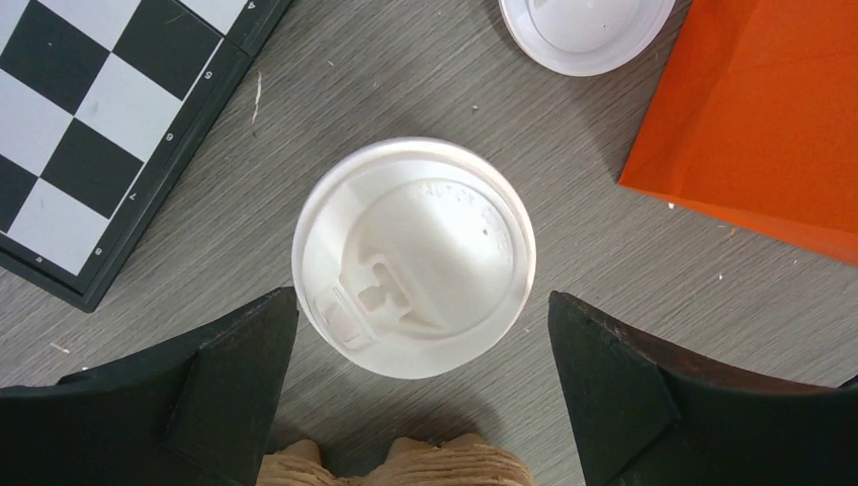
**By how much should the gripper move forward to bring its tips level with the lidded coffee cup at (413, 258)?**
0.8 cm ahead.

